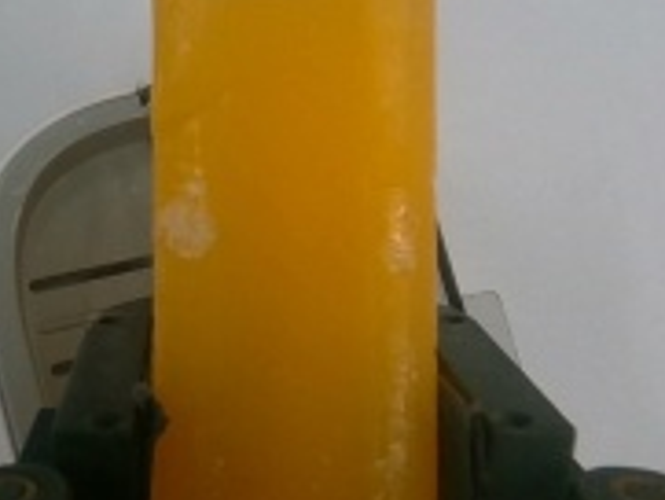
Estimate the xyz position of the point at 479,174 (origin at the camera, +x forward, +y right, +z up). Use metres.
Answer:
(0.210, 0.036, 0.018)

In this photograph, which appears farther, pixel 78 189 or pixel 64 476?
pixel 78 189

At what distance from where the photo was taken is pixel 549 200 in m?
0.21

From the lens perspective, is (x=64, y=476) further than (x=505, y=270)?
No

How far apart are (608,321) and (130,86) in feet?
0.43

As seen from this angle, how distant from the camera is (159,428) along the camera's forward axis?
7.7 cm

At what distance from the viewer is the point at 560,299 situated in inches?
8.23

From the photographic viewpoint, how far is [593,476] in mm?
76

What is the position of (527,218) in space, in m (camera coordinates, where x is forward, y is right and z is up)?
(0.210, 0.047, 0.007)

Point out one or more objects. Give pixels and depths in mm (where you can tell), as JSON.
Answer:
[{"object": "holder", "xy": [45, 273], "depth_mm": 144}, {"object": "orange block", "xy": [295, 336]}]

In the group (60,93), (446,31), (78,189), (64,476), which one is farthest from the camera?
(446,31)

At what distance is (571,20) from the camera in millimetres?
220

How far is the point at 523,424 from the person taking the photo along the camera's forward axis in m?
0.08

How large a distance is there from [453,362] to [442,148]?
0.418 ft

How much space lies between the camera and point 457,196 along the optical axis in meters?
0.21

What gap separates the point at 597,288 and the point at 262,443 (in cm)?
15.2

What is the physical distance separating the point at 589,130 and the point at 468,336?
0.14 m

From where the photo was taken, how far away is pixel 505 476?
0.07 meters
